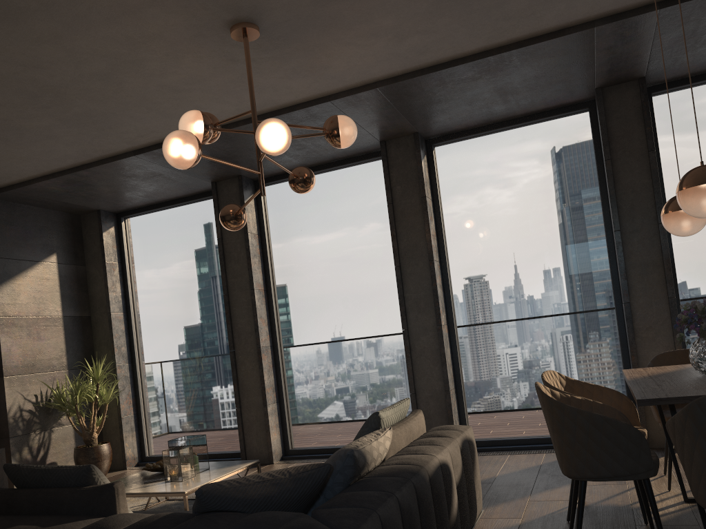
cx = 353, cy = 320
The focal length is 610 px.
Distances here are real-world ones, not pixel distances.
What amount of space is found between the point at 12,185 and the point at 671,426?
6.06 meters

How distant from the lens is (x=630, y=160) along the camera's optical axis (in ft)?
16.4

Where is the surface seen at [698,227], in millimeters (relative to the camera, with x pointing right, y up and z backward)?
(1889, 507, -3327)

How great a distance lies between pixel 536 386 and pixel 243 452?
13.5ft

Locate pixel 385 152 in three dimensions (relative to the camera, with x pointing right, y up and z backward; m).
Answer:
(0.30, 1.59, -5.75)

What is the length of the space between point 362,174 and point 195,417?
330 cm

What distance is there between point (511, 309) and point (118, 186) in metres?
4.11

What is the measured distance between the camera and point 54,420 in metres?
6.50

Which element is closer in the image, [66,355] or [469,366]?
[469,366]

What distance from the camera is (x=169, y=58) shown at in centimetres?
385

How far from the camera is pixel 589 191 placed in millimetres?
5368

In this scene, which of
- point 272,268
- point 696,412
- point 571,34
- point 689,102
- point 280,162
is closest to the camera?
point 696,412

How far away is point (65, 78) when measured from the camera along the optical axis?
394cm

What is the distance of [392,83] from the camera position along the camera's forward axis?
450 cm

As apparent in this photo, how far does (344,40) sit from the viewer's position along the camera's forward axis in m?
3.88

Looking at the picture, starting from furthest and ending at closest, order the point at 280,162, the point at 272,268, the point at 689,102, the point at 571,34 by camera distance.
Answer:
the point at 272,268
the point at 280,162
the point at 689,102
the point at 571,34

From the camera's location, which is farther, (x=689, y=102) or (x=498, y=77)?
(x=689, y=102)

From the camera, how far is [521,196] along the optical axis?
5582 millimetres

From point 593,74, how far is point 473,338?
2.44 meters

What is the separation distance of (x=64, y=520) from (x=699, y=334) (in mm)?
2974

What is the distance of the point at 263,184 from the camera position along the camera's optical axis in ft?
11.7

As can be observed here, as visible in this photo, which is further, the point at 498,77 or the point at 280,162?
the point at 280,162

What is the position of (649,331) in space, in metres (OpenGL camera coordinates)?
(2.42, -0.09, -4.96)
